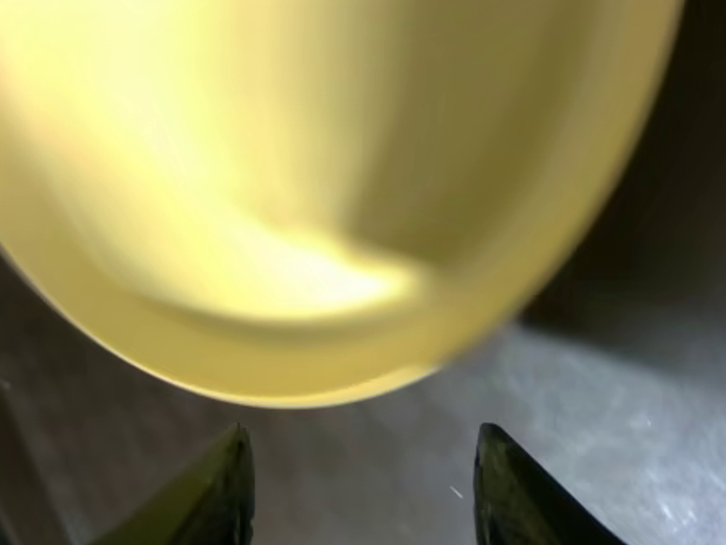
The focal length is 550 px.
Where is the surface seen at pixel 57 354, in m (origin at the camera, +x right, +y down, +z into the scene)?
(-0.111, 0.030, 0.197)

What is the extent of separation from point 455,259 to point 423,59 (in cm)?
4.2

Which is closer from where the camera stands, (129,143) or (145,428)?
(129,143)

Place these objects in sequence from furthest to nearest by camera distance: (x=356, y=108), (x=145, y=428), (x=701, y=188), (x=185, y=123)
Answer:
(x=145, y=428) → (x=185, y=123) → (x=356, y=108) → (x=701, y=188)

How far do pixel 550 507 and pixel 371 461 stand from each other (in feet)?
0.28

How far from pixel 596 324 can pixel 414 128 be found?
0.06m

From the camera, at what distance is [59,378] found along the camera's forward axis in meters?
0.20

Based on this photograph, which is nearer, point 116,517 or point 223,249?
point 223,249

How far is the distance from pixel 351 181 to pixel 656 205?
6.3 centimetres

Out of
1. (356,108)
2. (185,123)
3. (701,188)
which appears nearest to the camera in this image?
(701,188)

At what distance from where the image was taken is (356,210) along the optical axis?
0.13 metres

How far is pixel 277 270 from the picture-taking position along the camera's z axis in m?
0.14

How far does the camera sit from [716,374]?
10.5cm

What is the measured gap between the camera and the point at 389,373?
0.13 m

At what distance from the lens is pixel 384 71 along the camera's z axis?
0.12m

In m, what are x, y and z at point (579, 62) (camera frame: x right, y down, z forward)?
(0.040, -0.038, 0.099)

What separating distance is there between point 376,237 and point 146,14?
8.5 centimetres

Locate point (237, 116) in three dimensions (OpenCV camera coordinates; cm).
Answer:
(-3.1, -3.9, 13.6)

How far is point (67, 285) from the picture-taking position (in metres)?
0.15

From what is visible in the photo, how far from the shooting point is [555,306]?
115 mm

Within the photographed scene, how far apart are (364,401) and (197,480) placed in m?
0.07

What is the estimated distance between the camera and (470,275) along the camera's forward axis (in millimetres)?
118

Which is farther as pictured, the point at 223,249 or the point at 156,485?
the point at 156,485
